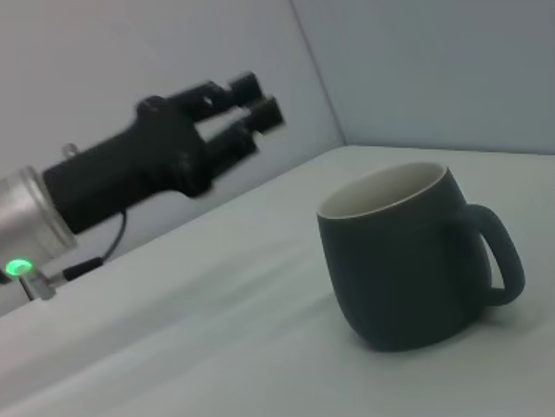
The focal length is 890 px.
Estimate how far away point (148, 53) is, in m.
0.905
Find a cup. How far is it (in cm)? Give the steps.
Location: (406, 260)
Opposite edges: (333, 289), (497, 218)
Span in the image = √((497 − 333)² + (289 − 218)²) = 179 px
True span ≈ 11.0 cm
Distance from the camera = focal length × true span ÷ span in the image = 890 × 11.0 ÷ 179 = 54.7 cm
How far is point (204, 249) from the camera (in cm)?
84.1
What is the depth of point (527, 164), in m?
0.762
